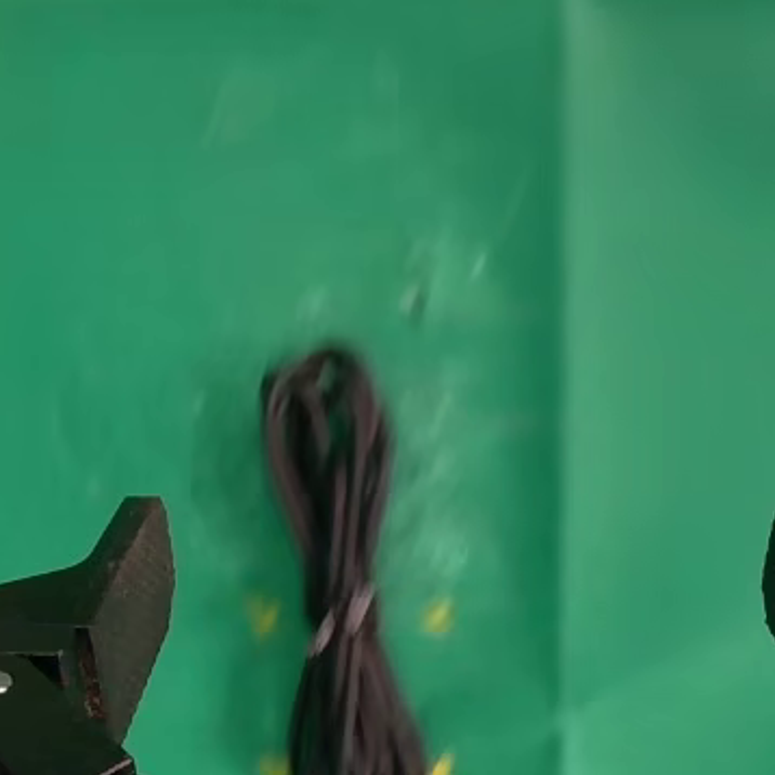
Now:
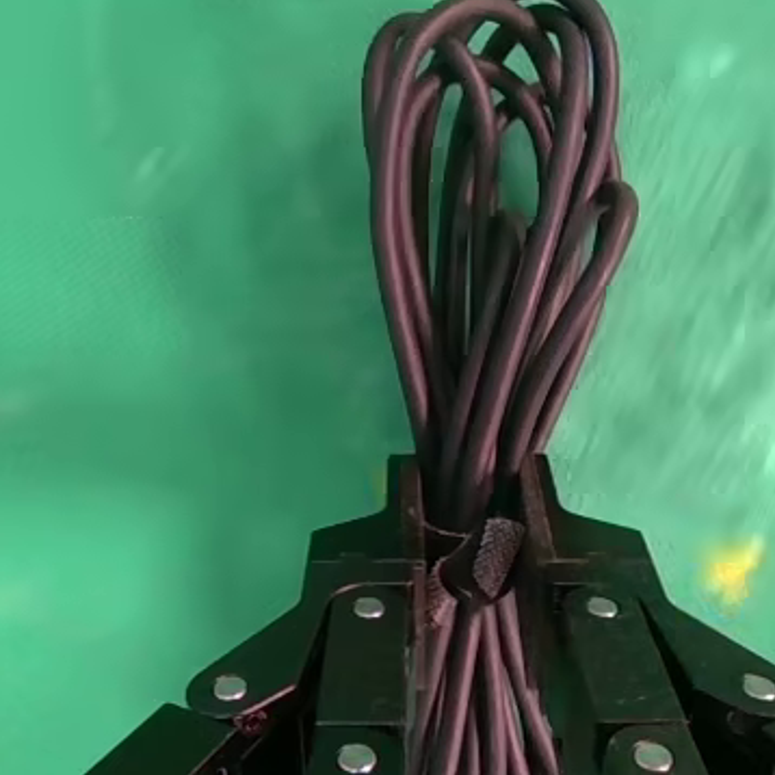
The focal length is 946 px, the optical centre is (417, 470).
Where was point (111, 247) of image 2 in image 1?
hidden
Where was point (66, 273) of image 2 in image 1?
hidden
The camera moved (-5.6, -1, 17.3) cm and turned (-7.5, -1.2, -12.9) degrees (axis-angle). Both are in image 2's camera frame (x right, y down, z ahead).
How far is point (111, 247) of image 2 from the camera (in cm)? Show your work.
In image 1: hidden, so can't triangulate
Estimated depth ~ 17.7 cm
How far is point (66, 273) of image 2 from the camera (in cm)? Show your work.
In image 1: hidden, so can't triangulate
Estimated depth ~ 17.8 cm
